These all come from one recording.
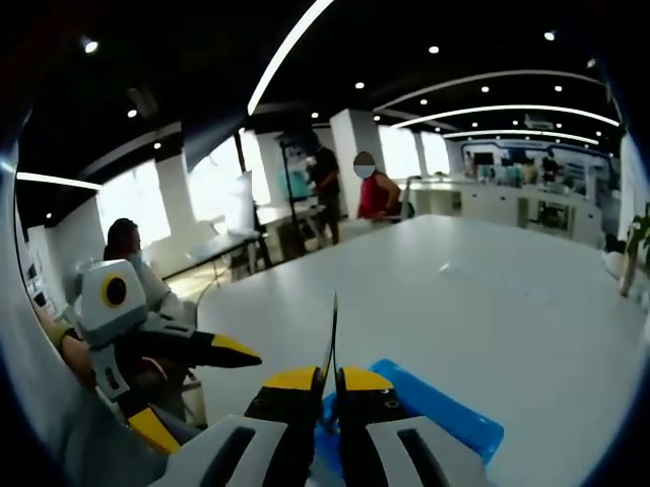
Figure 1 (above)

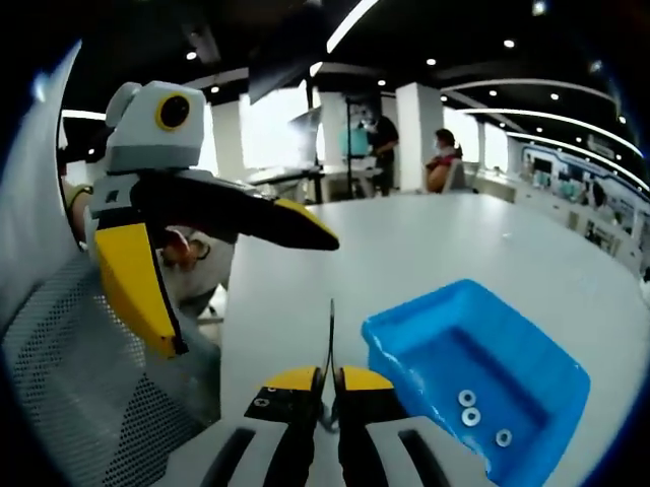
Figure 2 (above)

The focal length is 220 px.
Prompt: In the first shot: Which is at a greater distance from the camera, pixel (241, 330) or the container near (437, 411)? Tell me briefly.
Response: Of pixel (241, 330) and the container near (437, 411), the more remote from the camera is pixel (241, 330).

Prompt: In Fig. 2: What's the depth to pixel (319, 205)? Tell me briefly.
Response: Pixel (319, 205) is at a depth of 0.7 m.

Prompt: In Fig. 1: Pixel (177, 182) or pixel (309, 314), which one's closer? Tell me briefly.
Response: Looking at pixel (309, 314) and pixel (177, 182), the camera sits closer to pixel (309, 314).

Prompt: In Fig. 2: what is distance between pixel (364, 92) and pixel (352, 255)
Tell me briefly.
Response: distance from pixel (364, 92) to pixel (352, 255) is roughly 1.8 m

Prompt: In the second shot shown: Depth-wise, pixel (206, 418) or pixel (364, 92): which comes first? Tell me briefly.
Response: Of pixel (206, 418) and pixel (364, 92), the lower depth value goes to pixel (206, 418).

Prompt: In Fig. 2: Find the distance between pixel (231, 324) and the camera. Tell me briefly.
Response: The range from the camera to pixel (231, 324) is 0.2 m.

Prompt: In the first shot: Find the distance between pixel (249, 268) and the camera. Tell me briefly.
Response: The z-distance from the camera to pixel (249, 268) is 2.0 m.

